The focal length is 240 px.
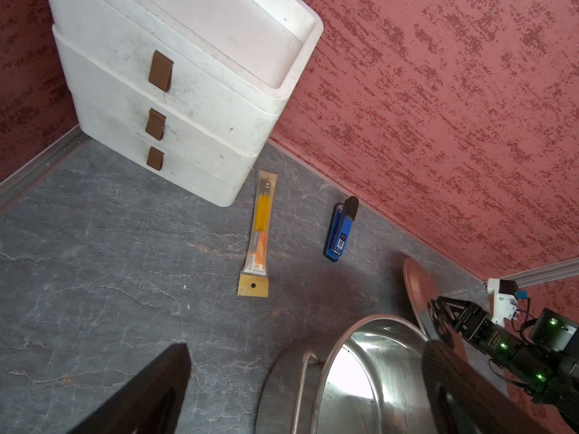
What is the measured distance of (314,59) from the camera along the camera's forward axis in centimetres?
46.9

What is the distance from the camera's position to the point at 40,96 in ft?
1.22

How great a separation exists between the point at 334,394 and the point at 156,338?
0.30 m

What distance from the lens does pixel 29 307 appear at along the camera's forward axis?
311 millimetres

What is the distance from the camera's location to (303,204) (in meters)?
0.57

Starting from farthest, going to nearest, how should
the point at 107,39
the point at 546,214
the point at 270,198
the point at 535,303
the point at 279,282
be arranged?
the point at 535,303 → the point at 546,214 → the point at 270,198 → the point at 279,282 → the point at 107,39

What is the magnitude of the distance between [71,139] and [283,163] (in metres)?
0.39

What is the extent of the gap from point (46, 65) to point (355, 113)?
0.51 m

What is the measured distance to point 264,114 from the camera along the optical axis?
30.2 cm

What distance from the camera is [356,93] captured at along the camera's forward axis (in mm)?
493

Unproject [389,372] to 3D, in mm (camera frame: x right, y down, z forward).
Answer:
(179, 258, 423)

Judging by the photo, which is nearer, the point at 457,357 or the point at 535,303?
the point at 457,357

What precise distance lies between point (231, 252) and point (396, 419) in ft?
1.30

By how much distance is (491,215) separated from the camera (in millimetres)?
623

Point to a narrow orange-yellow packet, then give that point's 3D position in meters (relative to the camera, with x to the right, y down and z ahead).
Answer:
[258, 233], at (-0.056, 0.030, 0.471)

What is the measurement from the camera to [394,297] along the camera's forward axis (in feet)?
1.91

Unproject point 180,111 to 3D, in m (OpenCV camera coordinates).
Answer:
(-0.142, -0.129, 0.329)

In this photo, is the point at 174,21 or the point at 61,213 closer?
the point at 174,21
